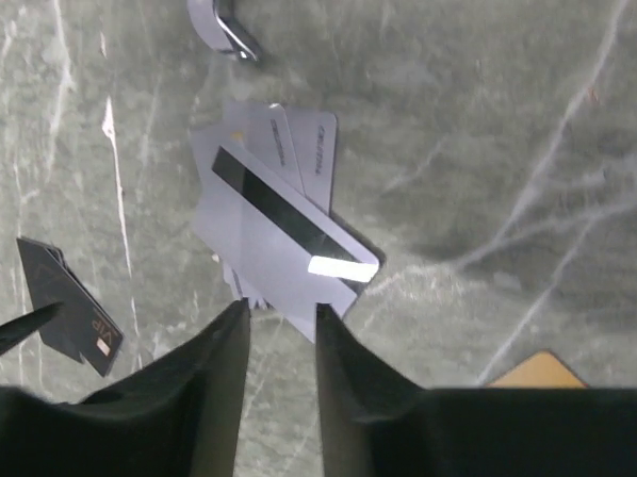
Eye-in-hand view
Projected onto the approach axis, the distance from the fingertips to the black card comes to eighty-three millimetres.
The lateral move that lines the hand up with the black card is one hundred forty-seven millimetres to the left.
